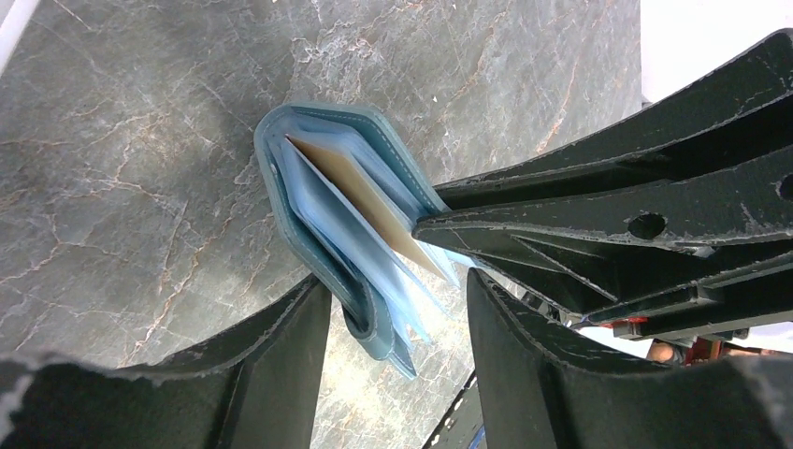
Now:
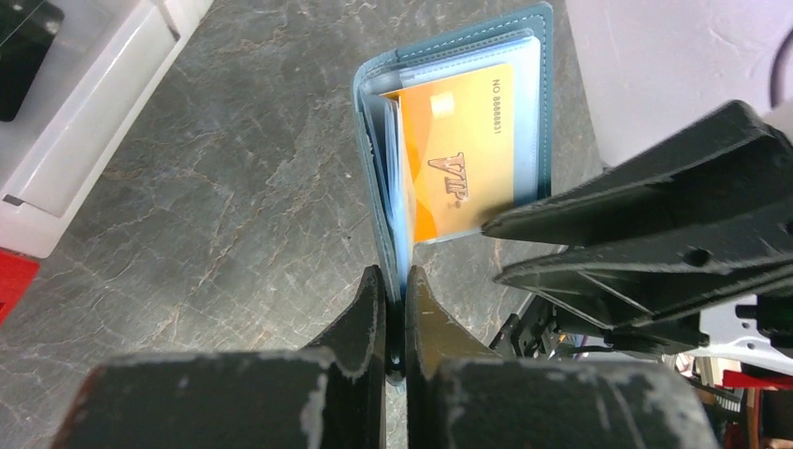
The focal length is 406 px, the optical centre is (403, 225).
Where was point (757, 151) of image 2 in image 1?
moved
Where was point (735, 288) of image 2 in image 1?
moved
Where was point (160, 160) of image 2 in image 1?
[57, 171]
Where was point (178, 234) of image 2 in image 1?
[105, 276]
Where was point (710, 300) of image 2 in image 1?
moved
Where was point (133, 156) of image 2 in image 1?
[4, 171]
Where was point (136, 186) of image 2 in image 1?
[19, 218]
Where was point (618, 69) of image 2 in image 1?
out of view
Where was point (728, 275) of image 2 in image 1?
moved
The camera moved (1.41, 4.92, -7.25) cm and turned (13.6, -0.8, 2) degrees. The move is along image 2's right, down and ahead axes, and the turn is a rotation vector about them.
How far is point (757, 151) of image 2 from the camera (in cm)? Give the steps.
Match in image 1: it moved, so can't triangulate
Depth by eye: about 16.7 cm
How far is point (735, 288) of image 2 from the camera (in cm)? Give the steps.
Match in image 1: it moved, so can't triangulate
Depth by eye: about 17.2 cm
